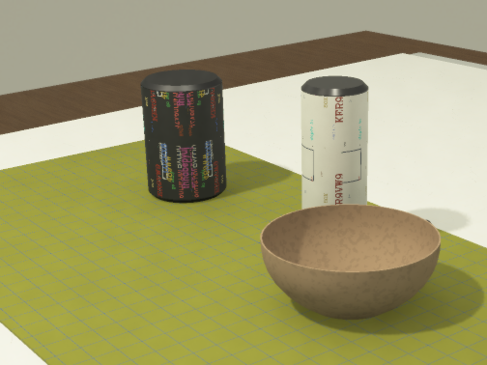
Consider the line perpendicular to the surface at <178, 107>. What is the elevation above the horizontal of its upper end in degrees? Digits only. 0
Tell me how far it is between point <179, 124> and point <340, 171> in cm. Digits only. 18.2
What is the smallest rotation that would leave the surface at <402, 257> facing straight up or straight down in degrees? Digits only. 53
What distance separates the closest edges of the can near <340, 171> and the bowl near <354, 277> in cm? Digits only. 2.2
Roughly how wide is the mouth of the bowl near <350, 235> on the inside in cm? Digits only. 12.5
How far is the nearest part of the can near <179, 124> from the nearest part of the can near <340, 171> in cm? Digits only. 12.3
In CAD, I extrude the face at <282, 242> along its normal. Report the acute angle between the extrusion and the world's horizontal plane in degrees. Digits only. 20
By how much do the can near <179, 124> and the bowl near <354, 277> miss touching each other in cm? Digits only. 18.0
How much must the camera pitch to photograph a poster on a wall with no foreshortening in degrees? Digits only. 19
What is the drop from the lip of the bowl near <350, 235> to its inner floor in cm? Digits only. 4.7
